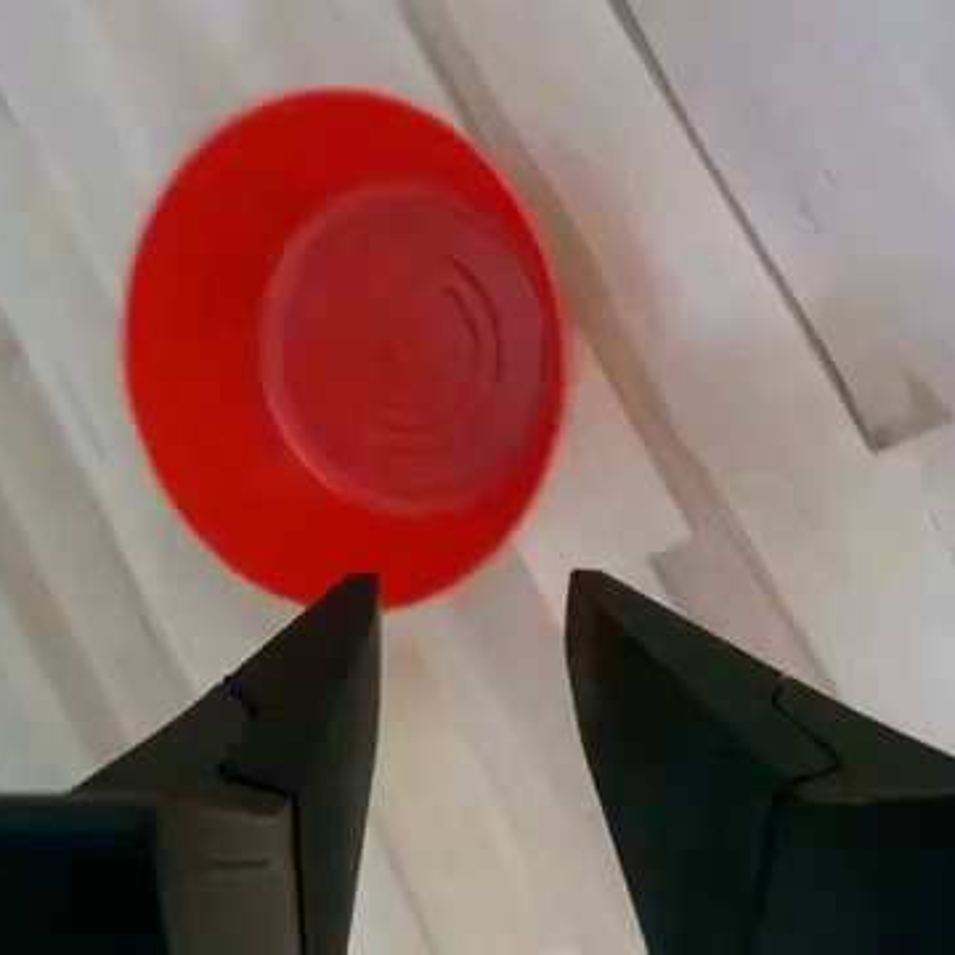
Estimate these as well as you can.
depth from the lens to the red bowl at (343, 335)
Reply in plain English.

Its depth is about 9.6 inches.

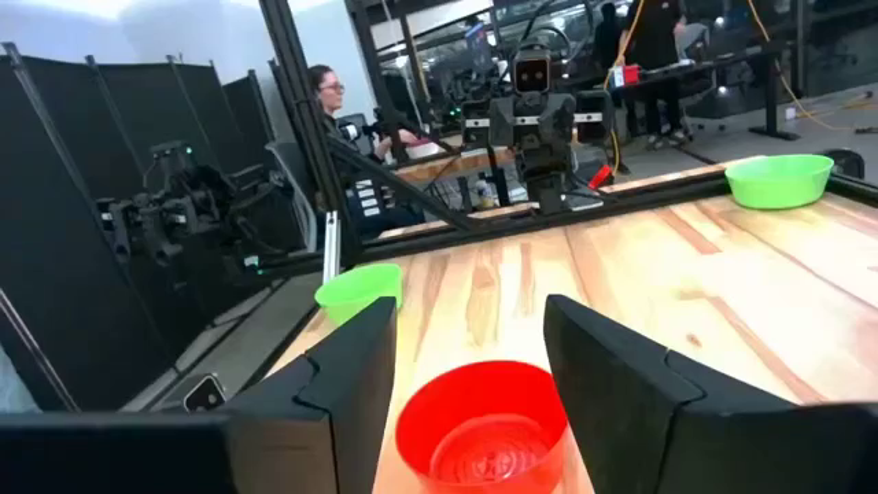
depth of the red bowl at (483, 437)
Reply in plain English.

Its depth is about 13.5 inches.

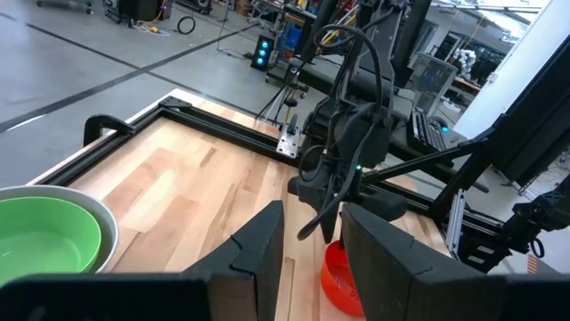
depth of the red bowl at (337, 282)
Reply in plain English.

Its depth is about 17.8 inches.

